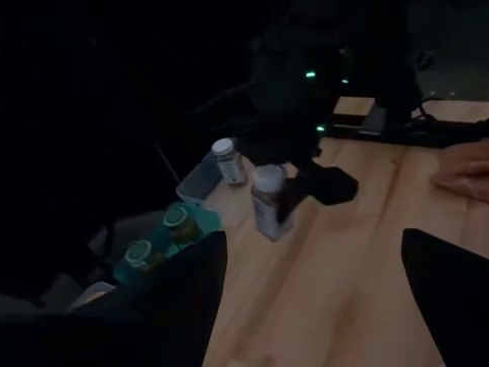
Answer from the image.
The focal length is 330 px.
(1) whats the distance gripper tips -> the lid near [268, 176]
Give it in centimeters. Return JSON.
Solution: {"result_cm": 29.5}
